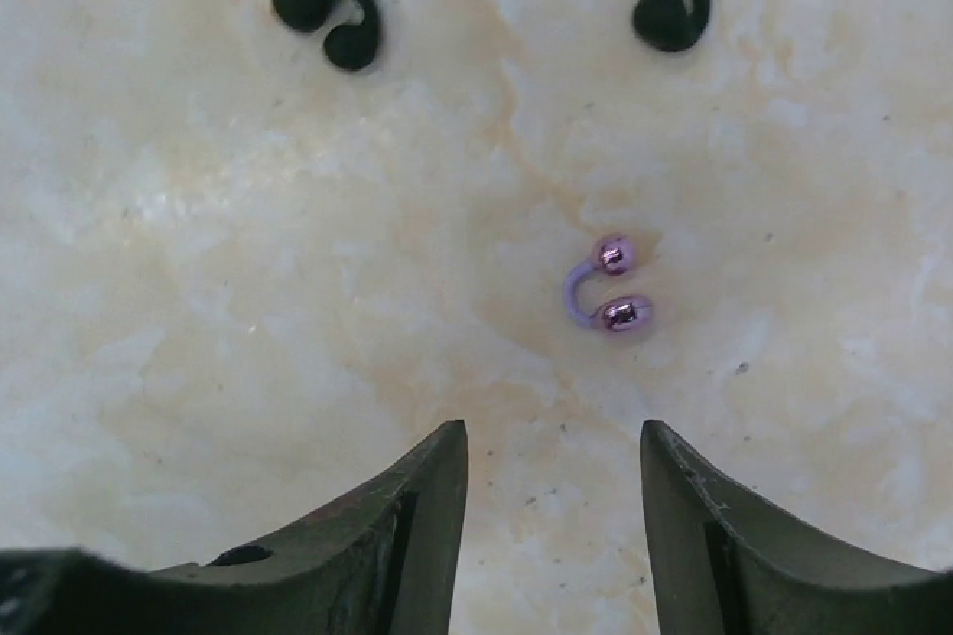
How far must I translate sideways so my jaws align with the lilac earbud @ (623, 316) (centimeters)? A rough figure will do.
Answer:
2 to the right
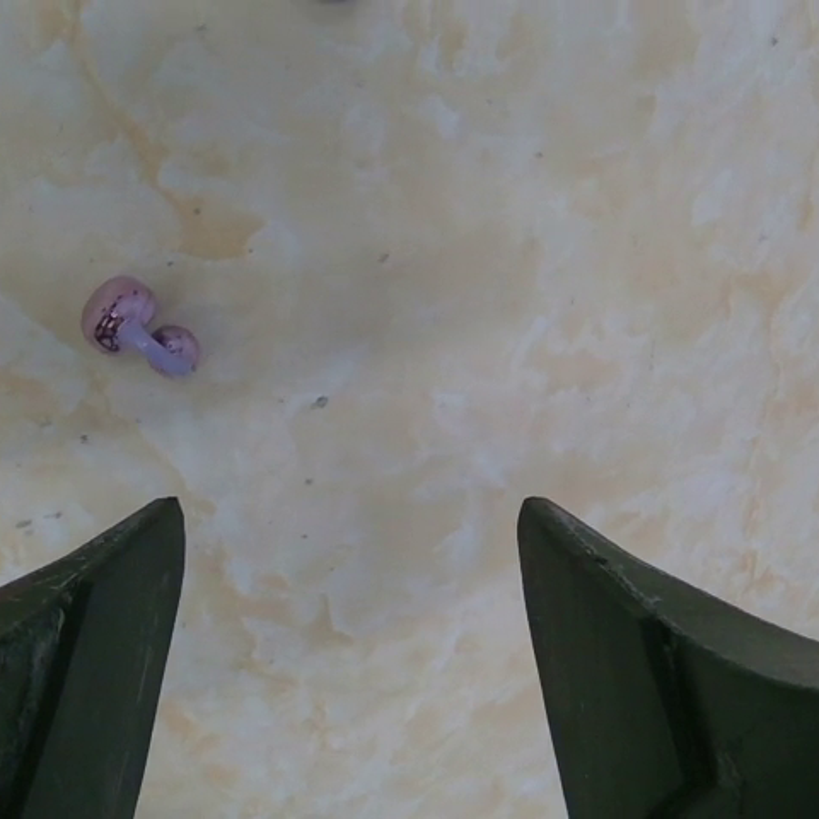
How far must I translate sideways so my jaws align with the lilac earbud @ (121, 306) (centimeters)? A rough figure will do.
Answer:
5 to the left
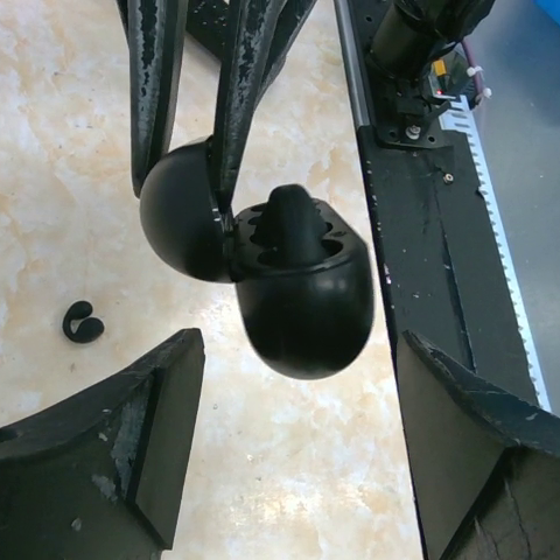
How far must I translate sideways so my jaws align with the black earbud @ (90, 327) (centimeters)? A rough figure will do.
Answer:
13 to the left
